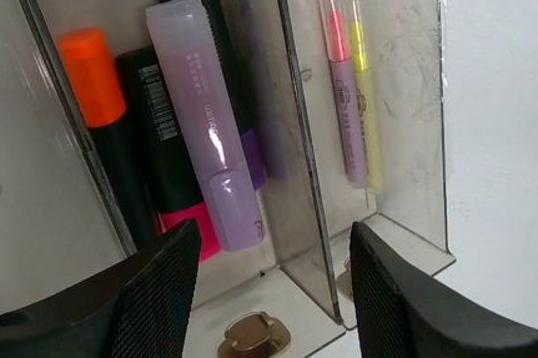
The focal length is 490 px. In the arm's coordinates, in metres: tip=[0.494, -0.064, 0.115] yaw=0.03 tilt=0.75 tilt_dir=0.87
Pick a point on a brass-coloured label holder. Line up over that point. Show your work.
Brass-coloured label holder: pixel (254, 339)
Going straight down, the gripper lands at: (186, 158)
Error right in the image ≈ 0.025 m
Error up in the image ≈ -0.101 m
Image right, in the arm's axes = (cos(yaw), sin(yaw)) = (cos(0.03), sin(0.03)) = (1.000, 0.030)
Image up, in the arm's axes = (-sin(yaw), cos(yaw)) = (-0.030, 1.000)
Move = error right × image right + error up × image up = 0.025 × (1.000, 0.030) + (-0.101) × (-0.030, 1.000) = (0.028, -0.100) m
Goal = tip + move = (0.494, -0.064) + (0.028, -0.100) = (0.522, -0.164) m
Length of the move = √(0.028² + (-0.100)²) = 0.104 m
Already lined up (within 0.02 m)? 0.104 ≥ 0.02, so no
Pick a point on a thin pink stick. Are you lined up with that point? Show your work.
Thin pink stick: pixel (337, 80)
Going straight down, the gripper lands at: (186, 158)
Error right in the image ≈ 0.092 m
Error up in the image ≈ 0.023 m
Image right, in the arm's axes = (cos(yaw), sin(yaw)) = (cos(0.03), sin(0.03)) = (1.000, 0.030)
Image up, in the arm's axes = (-sin(yaw), cos(yaw)) = (-0.030, 1.000)
Move = error right × image right + error up × image up = 0.092 × (1.000, 0.030) + 0.023 × (-0.030, 1.000) = (0.091, 0.026) m
Goal = tip + move = (0.494, -0.064) + (0.091, 0.026) = (0.585, -0.038) m
Length of the move = √(0.091² + 0.026²) = 0.095 m
Lined up (within 0.02 m)? 0.095 ≥ 0.02, so no
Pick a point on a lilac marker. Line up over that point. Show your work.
Lilac marker: pixel (206, 117)
Going straight down, the gripper lands at: (186, 158)
Error right in the image ≈ 0.008 m
Error up in the image ≈ 0.018 m
Image right, in the arm's axes = (cos(yaw), sin(yaw)) = (cos(0.03), sin(0.03)) = (1.000, 0.030)
Image up, in the arm's axes = (-sin(yaw), cos(yaw)) = (-0.030, 1.000)
Move = error right × image right + error up × image up = 0.008 × (1.000, 0.030) + 0.018 × (-0.030, 1.000) = (0.007, 0.018) m
Goal = tip + move = (0.494, -0.064) + (0.007, 0.018) = (0.501, -0.046) m
Length of the move = √(0.007² + 0.018²) = 0.019 m
Already lined up (within 0.02 m)? 0.019 < 0.02, so yes
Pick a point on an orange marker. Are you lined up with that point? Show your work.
Orange marker: pixel (95, 82)
Going straight down, the gripper lands at: (186, 158)
Error right in the image ≈ -0.034 m
Error up in the image ≈ 0.036 m
Image right, in the arm's axes = (cos(yaw), sin(yaw)) = (cos(0.03), sin(0.03)) = (1.000, 0.030)
Image up, in the arm's axes = (-sin(yaw), cos(yaw)) = (-0.030, 1.000)
Move = error right × image right + error up × image up = -0.034 × (1.000, 0.030) + 0.036 × (-0.030, 1.000) = (-0.035, 0.035) m
Goal = tip + move = (0.494, -0.064) + (-0.035, 0.035) = (0.459, -0.029) m
Length of the move = √((-0.035)² + 0.035²) = 0.049 m
Lined up (within 0.02 m)? 0.049 ≥ 0.02, so no
